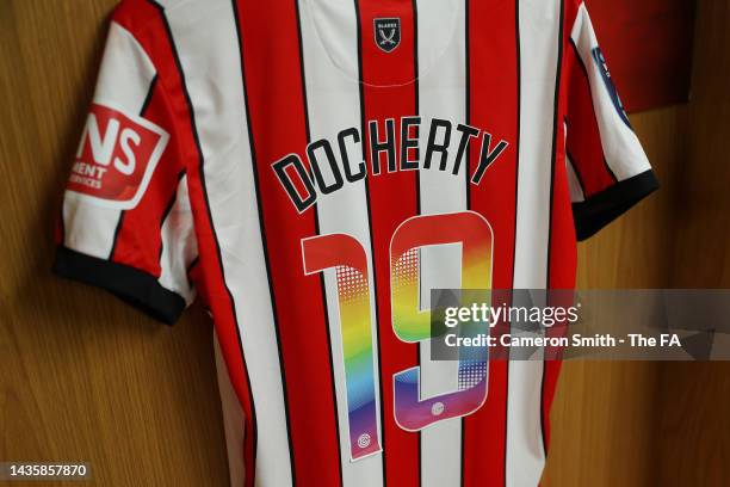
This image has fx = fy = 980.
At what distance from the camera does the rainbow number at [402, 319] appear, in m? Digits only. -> 1.107
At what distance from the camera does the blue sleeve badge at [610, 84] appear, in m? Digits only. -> 1.109
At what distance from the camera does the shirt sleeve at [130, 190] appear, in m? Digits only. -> 0.933
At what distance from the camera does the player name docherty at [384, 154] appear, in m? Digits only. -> 1.047
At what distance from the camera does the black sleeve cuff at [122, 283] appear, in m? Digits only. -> 0.931
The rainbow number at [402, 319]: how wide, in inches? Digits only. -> 8.8
